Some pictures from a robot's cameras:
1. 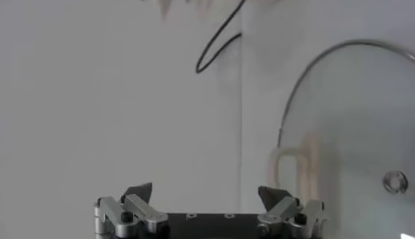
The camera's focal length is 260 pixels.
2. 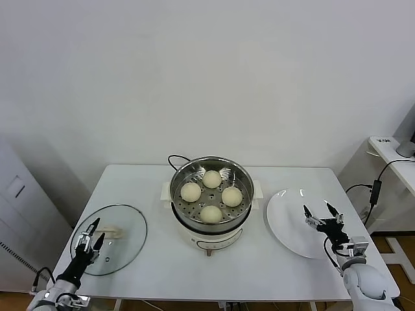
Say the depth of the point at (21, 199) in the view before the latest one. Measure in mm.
Roughly 574 millimeters
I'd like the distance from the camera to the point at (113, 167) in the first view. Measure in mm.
Roughly 608 millimeters
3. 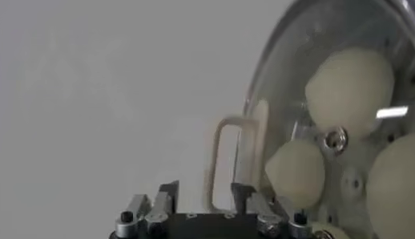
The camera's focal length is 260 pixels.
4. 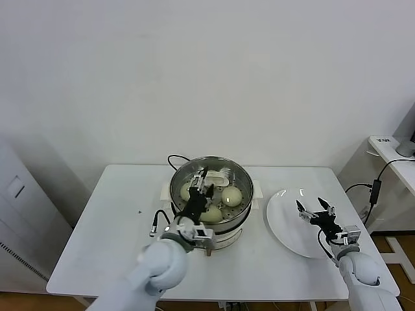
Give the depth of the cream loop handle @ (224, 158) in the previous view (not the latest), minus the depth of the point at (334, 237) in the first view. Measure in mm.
261 millimeters
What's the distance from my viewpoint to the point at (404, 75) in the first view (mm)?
Roughly 201 millimeters
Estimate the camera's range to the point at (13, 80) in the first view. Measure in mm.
Roughly 583 millimeters
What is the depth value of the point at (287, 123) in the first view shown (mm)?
Roughly 378 millimeters
